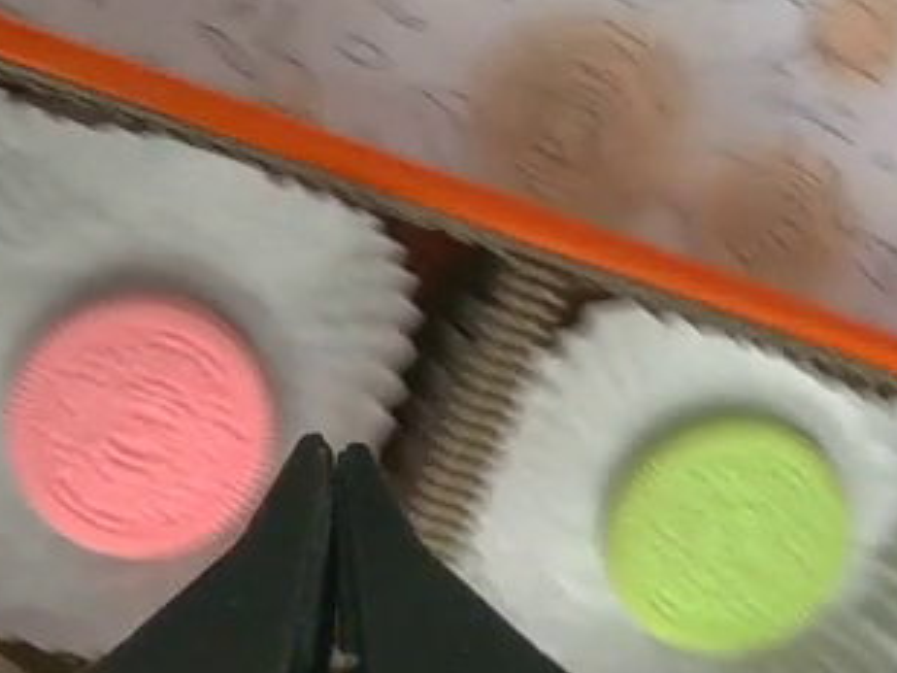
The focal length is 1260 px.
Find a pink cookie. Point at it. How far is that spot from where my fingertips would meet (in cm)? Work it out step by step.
Where the fingertips would meet: at (340, 472), depth ≈ 14.9 cm
Pink cookie: at (141, 403), depth ≈ 20.7 cm
Forward = object depth − fingertip depth = 20.7 − 14.9 = 5.8 cm
Right of the fingertips ≈ -3.4 cm
Down from the fingertips ≈ -0.4 cm
Straight-line distance = √(forward² + right² + down²) = √(5.8² + (-3.4)² + (-0.4)²) = 6.7 cm
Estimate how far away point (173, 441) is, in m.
0.209
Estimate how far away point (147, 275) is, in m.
0.203
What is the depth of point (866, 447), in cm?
22.0
